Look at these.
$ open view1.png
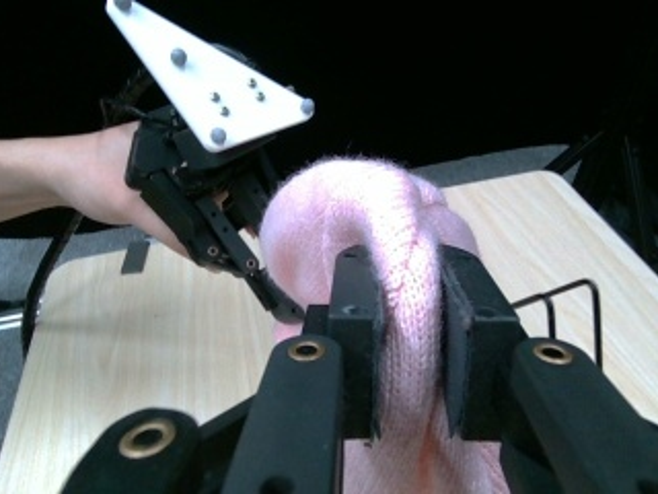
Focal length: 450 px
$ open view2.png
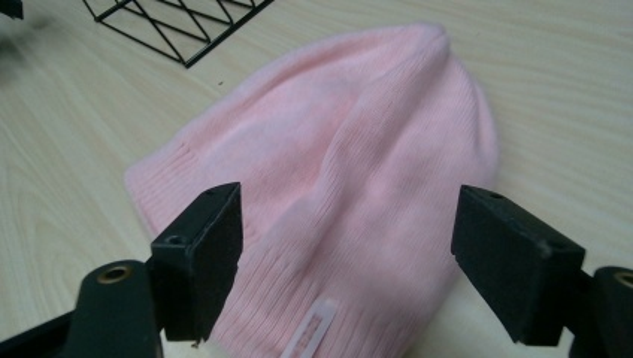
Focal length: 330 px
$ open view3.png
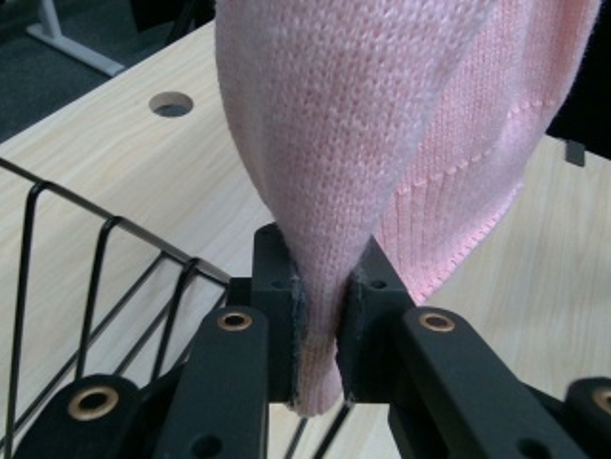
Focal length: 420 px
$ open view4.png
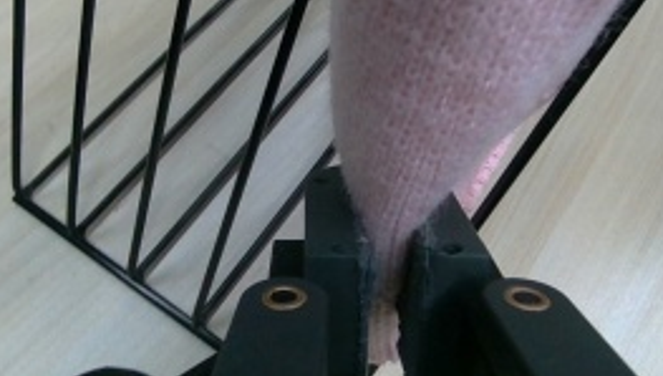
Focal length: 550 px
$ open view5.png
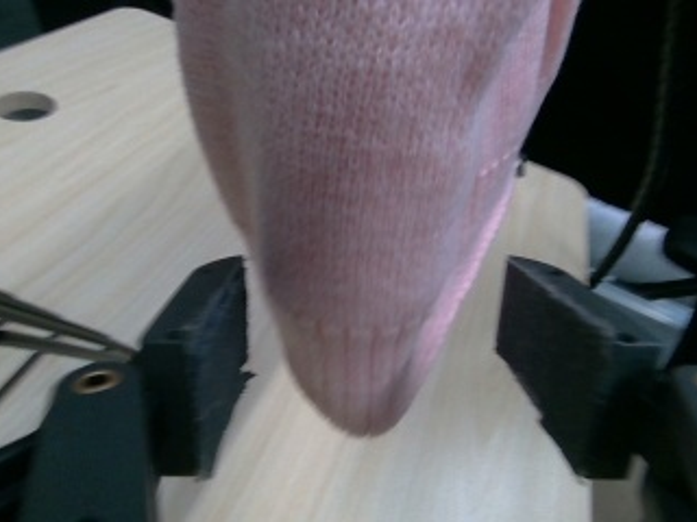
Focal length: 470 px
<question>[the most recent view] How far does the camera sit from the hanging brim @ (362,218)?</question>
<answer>3.7 inches</answer>
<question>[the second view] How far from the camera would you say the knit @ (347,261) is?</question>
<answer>6.1 inches</answer>
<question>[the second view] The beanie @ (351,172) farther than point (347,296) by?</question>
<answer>1.0 inches</answer>
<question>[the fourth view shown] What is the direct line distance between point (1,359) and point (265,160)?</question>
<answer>5.2 inches</answer>
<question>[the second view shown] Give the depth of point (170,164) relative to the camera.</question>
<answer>8.3 inches</answer>
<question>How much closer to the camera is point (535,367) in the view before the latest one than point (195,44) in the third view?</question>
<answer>19.4 inches</answer>
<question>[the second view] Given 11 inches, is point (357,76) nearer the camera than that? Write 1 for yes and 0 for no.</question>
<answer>1</answer>
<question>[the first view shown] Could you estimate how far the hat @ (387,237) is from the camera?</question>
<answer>3.6 inches</answer>
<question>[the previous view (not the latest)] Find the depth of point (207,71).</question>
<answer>10.7 inches</answer>
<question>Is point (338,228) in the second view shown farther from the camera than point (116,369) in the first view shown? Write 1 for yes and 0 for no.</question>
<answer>0</answer>
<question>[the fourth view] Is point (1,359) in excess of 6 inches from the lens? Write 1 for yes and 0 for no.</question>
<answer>1</answer>
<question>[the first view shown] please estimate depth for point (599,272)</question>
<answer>17.4 inches</answer>
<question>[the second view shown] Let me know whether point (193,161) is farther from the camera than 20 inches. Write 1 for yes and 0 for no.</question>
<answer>0</answer>
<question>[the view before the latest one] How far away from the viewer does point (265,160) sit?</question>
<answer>9.9 inches</answer>
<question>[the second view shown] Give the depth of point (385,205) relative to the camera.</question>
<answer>6.5 inches</answer>
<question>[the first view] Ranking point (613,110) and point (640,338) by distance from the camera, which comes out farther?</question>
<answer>point (613,110)</answer>
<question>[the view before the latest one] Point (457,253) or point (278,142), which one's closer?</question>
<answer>point (457,253)</answer>
